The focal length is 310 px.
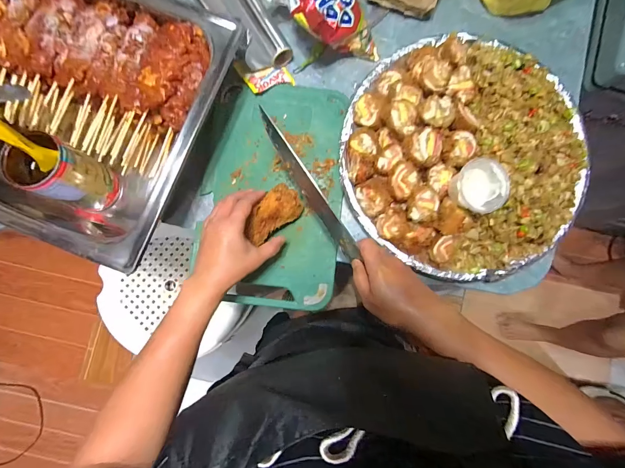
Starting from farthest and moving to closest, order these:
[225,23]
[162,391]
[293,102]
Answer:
[293,102], [225,23], [162,391]

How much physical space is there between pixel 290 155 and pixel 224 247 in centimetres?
13.6

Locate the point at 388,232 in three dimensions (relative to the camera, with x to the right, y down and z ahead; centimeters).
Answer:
(10.5, -0.2, 42.7)

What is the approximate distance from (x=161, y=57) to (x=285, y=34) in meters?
0.205

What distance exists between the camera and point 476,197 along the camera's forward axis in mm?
425

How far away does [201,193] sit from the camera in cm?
47.6

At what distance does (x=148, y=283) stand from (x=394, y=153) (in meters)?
0.561

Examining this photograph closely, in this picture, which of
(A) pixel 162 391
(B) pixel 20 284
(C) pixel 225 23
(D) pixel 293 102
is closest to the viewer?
(A) pixel 162 391

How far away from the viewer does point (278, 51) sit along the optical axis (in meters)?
0.464

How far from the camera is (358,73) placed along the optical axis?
1.610ft

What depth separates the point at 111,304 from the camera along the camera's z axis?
643mm

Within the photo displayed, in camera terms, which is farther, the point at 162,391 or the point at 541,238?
the point at 541,238

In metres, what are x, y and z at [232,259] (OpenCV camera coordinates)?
(-0.096, 0.030, 0.366)

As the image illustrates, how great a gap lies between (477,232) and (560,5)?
1.433ft

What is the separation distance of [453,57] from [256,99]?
301 mm

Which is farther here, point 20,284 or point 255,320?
point 20,284

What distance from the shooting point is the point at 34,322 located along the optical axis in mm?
1236

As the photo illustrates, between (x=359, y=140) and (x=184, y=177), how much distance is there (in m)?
0.273

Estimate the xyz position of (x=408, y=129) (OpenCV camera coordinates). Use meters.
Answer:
(0.130, -0.142, 0.414)

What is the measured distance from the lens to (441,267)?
1.425 feet

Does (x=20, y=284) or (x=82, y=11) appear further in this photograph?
(x=20, y=284)

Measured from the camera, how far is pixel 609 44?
1.538 feet

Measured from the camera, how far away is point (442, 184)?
0.423m
